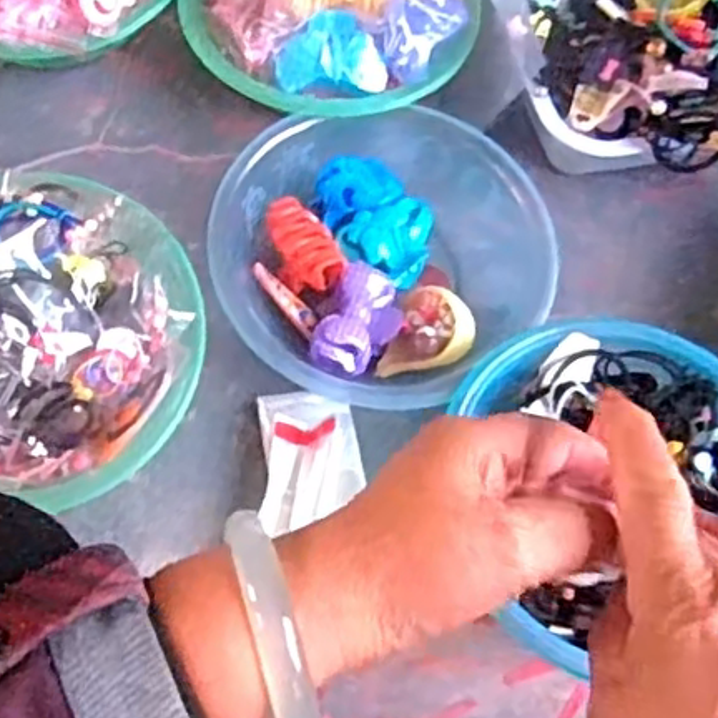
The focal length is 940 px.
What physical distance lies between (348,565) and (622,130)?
0.534m

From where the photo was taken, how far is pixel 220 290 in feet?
2.102

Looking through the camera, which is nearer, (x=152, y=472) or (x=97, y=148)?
(x=152, y=472)

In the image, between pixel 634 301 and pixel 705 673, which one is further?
pixel 634 301

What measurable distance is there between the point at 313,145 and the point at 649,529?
0.477 meters

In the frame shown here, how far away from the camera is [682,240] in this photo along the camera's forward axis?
2.567ft

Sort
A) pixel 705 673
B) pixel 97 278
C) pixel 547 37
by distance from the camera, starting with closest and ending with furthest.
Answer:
pixel 705 673 < pixel 97 278 < pixel 547 37

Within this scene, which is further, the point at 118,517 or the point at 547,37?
the point at 547,37

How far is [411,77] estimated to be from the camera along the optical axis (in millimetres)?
715

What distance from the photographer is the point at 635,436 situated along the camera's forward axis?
1.022ft

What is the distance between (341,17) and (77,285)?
291 mm

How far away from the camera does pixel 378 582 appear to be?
0.975 feet

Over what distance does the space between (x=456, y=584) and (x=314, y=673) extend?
0.051 metres

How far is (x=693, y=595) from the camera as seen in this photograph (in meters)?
0.286

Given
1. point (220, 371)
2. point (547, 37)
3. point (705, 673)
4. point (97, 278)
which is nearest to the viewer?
point (705, 673)

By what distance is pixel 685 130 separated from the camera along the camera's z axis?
69.5cm

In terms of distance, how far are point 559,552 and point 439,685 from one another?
533mm

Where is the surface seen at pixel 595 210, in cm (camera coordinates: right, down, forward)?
(19.4, -12.5, 79.9)

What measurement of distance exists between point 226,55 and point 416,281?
233 mm

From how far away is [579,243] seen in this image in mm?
804

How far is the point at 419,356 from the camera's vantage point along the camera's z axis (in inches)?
26.44

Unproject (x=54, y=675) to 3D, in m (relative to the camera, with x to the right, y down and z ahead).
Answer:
(-0.091, 0.094, 0.278)

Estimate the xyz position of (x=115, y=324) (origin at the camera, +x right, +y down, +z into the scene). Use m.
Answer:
(-0.157, -0.022, 0.589)
